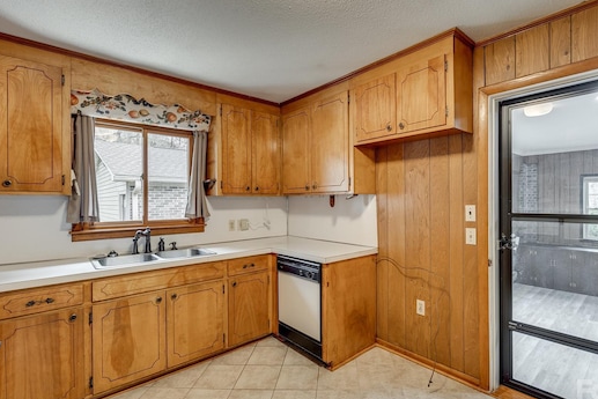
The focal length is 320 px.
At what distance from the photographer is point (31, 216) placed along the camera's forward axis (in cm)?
247

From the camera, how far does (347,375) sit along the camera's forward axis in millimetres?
2369

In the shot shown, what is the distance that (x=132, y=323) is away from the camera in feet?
7.59

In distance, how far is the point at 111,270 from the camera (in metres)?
2.23

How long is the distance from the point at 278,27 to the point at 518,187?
190 cm

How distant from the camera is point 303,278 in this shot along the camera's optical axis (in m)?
2.67

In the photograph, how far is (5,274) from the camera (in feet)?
6.96

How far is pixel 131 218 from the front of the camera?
290 cm

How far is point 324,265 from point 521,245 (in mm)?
1402

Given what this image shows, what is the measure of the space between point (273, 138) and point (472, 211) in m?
2.15

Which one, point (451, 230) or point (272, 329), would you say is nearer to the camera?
point (451, 230)

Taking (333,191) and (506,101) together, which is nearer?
(506,101)

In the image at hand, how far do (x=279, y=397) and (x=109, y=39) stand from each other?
8.67ft

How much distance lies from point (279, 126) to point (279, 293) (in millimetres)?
1776

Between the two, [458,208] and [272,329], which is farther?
[272,329]

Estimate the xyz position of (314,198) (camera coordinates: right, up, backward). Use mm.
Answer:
(183, 12, -3502)

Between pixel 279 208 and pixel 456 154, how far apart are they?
2150 millimetres

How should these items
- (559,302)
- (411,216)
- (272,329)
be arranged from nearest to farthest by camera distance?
1. (559,302)
2. (411,216)
3. (272,329)

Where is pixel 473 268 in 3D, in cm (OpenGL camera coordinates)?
(124, -49, -212)

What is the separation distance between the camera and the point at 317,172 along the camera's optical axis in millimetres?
3041

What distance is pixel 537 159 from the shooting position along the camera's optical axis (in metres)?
1.96

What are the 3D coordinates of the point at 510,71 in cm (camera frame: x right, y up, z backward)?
(138, 83, -193)

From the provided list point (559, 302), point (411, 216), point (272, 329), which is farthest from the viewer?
point (272, 329)
